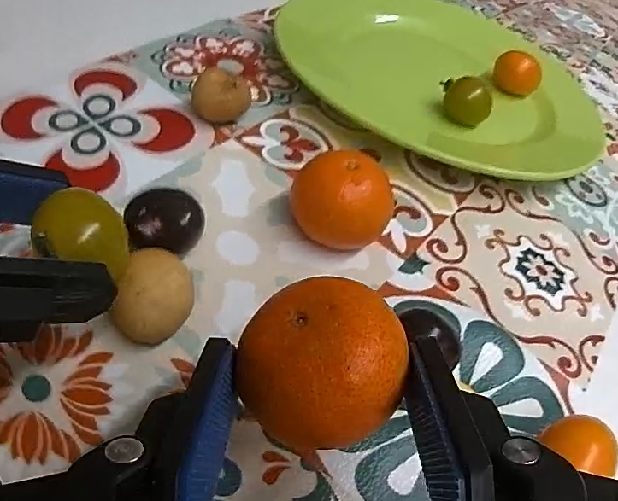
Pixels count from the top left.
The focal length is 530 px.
what is distance between the surface at (177, 16) and the dark plum at pixel (165, 223)
Roughly is fine.
21 cm
what is distance between the surface at (415, 404) and the yellow-brown fruit at pixel (151, 294)
Roughly is fine.
9 cm
what is distance between the surface at (515, 251) and the surface at (123, 362)
Roughly is fine.
17 cm
what is distance between the surface at (350, 429) and the surface at (273, 57)
Roughly is fine.
25 cm
